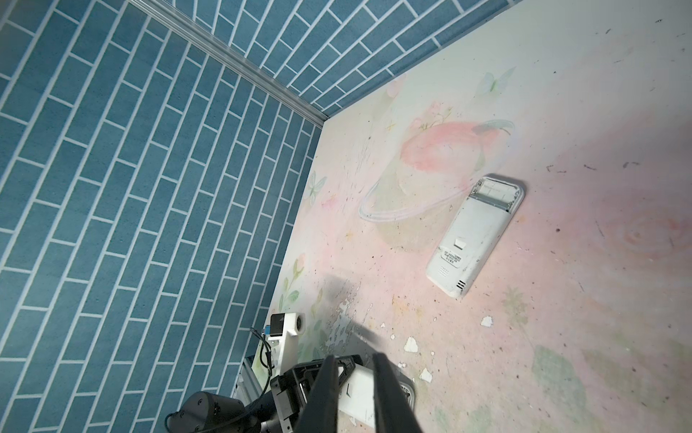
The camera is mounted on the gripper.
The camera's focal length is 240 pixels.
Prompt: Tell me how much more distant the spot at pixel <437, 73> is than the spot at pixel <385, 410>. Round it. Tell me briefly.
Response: Close to 36 cm.

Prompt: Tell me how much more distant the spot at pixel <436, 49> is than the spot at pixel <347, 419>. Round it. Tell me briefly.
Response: Close to 12 cm.

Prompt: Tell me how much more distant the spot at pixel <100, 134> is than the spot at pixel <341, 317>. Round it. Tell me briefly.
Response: Close to 9 cm.

